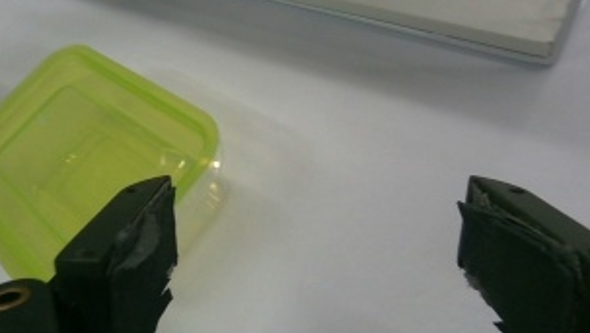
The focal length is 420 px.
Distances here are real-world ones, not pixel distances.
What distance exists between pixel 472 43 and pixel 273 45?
0.12 meters

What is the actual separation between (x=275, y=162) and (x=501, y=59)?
133mm

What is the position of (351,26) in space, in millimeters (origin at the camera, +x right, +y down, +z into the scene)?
(35, -88, 270)

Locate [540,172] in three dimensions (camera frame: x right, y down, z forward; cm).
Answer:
(11.2, 0.3, 19.7)

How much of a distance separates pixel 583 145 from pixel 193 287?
0.20m

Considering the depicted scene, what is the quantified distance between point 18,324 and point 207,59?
25.1cm

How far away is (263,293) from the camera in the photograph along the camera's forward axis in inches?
7.92

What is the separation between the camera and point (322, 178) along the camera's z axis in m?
0.22

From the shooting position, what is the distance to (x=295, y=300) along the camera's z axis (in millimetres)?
195

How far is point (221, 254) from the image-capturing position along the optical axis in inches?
8.55

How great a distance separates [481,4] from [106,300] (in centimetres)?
24.0

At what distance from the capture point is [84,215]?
243 millimetres

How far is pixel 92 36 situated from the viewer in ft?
1.11

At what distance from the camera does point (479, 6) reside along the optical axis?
0.23 meters

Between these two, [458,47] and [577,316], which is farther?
[458,47]

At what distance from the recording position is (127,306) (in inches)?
2.81

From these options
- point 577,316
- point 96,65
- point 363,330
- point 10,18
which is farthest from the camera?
point 10,18

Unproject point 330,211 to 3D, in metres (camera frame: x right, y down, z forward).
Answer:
(0.017, 0.023, 0.213)

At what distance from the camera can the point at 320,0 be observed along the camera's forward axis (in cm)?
27.6

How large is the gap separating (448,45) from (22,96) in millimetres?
253

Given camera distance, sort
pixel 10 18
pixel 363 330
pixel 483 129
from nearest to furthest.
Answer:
1. pixel 363 330
2. pixel 483 129
3. pixel 10 18

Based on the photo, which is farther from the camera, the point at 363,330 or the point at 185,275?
the point at 185,275

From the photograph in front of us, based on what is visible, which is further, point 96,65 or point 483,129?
point 96,65
